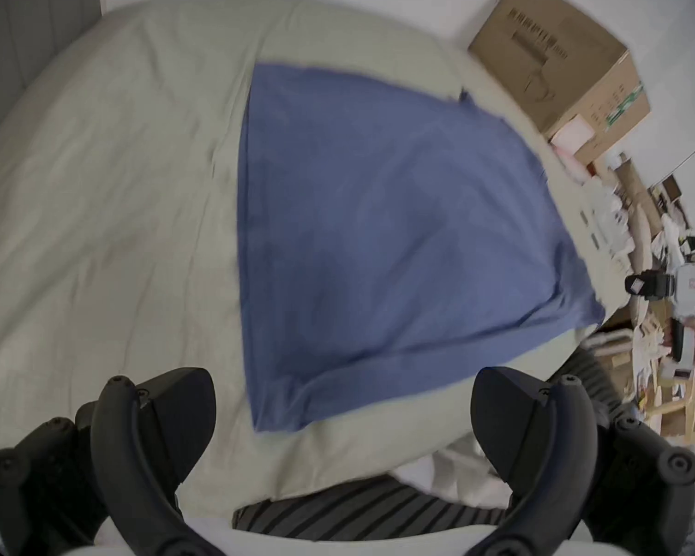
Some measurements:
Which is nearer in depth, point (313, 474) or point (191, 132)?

Point (313, 474)

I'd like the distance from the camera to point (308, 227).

24.8 centimeters

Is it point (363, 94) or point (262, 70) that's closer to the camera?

Point (262, 70)

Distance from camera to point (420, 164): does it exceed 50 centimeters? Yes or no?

No

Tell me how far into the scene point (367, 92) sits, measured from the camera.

35.5 centimeters

